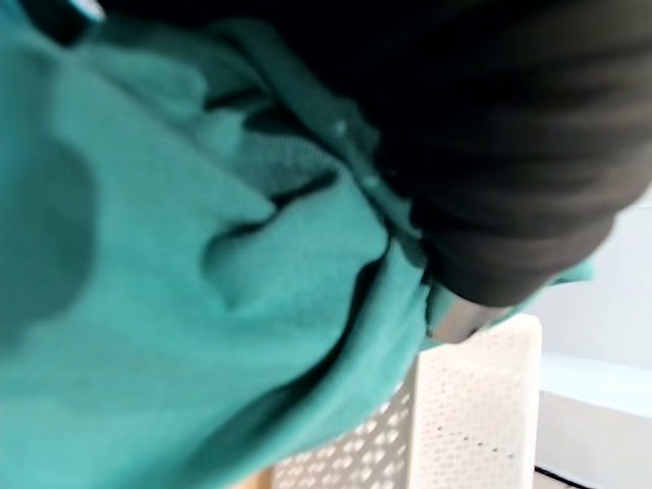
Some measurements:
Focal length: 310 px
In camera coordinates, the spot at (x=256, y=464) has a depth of 0.07 m.
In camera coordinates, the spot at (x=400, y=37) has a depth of 0.06 m.
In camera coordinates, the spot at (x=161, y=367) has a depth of 0.06 m.
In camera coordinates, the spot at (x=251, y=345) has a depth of 0.07 m.
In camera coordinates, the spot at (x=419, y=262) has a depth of 0.08 m.
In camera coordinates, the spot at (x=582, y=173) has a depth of 0.07 m.
